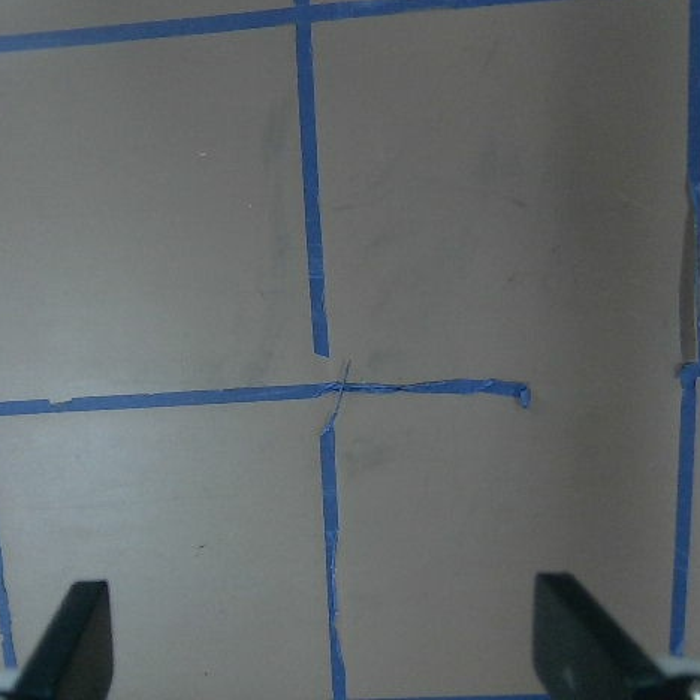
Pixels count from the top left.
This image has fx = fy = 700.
For the fingertips to be even with the taped paper at (325, 386), the arm must advance 31 centimeters.
The lateral correction needed for the taped paper at (325, 386) is to the right.
